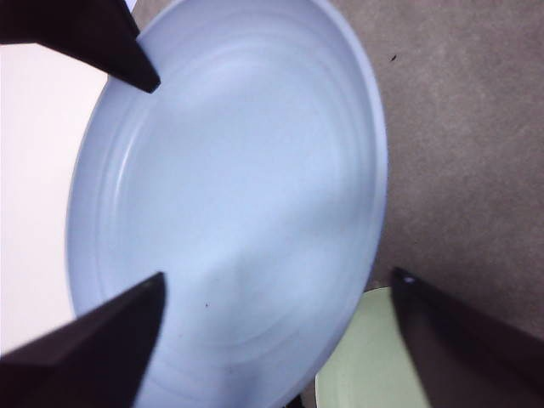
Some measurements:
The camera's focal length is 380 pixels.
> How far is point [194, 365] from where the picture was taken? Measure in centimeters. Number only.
16.3
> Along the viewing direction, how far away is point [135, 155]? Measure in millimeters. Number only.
217
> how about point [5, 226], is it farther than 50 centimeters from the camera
yes
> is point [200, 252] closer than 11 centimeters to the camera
no
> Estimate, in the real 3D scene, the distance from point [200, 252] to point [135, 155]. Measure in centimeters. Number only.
7.2
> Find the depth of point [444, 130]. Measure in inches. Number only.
11.6
